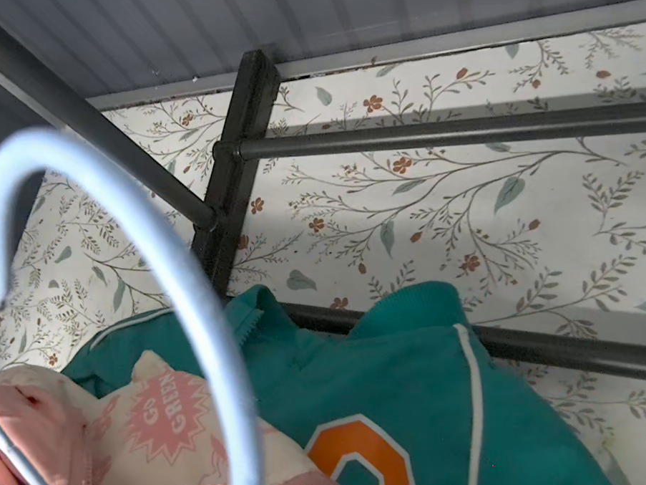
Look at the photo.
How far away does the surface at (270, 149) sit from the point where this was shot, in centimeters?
Around 48.0cm.
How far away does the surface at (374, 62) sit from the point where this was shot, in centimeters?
Around 52.5cm.
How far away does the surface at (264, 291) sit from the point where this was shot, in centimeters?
Around 37.6cm.
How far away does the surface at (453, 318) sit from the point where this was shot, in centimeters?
Around 27.3cm.
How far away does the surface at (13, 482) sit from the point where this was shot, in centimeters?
Around 18.6cm.
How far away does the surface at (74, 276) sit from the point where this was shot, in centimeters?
Around 56.6cm.
